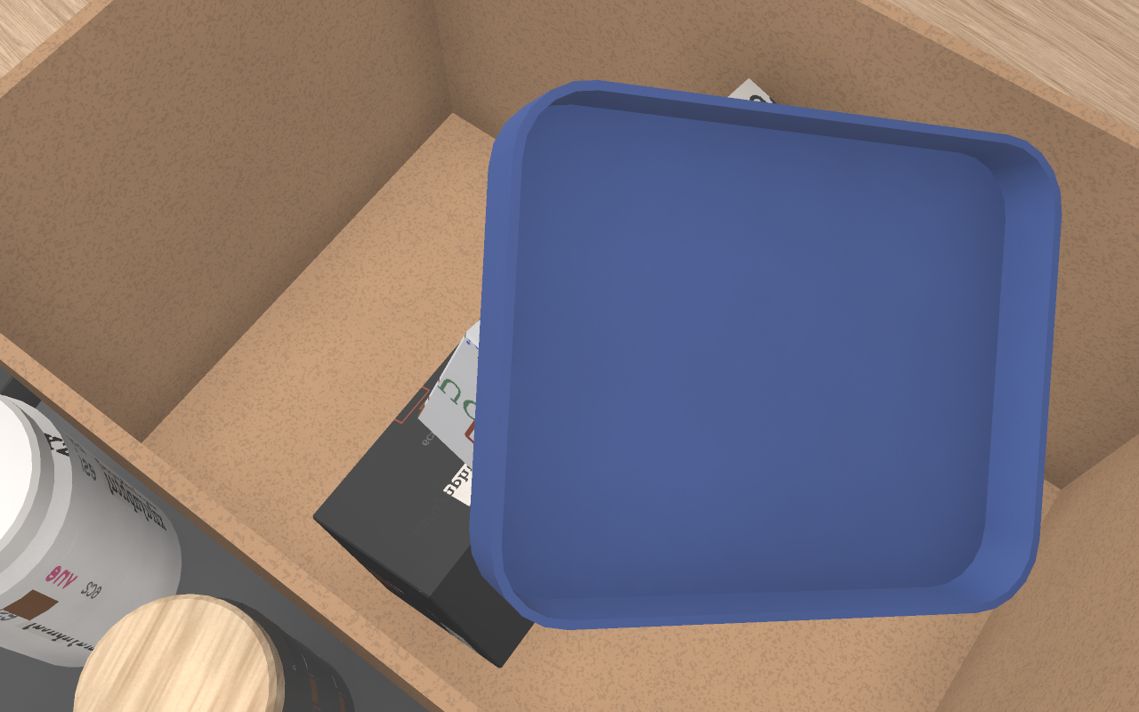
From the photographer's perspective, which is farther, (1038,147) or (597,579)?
(1038,147)

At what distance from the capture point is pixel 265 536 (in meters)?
0.506

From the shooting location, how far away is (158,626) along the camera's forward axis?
36.0cm

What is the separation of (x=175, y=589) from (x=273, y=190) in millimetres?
186

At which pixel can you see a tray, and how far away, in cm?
(758, 362), 31.8 cm

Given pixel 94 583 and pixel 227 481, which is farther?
pixel 227 481

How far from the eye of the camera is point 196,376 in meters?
0.532

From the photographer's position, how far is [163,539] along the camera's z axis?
478 mm

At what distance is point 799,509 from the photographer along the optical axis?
32.5cm

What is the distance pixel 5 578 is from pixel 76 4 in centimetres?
161.4

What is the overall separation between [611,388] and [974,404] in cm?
12.3

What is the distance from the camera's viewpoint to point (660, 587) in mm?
311

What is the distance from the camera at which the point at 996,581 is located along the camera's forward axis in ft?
1.088

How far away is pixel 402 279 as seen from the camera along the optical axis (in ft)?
1.840

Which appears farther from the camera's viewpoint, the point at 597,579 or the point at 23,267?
the point at 23,267

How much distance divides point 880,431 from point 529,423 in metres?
0.112

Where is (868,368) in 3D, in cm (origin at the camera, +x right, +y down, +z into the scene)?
(9.1, 0.4, 33.0)

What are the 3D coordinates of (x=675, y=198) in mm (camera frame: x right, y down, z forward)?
(30, -45, 307)
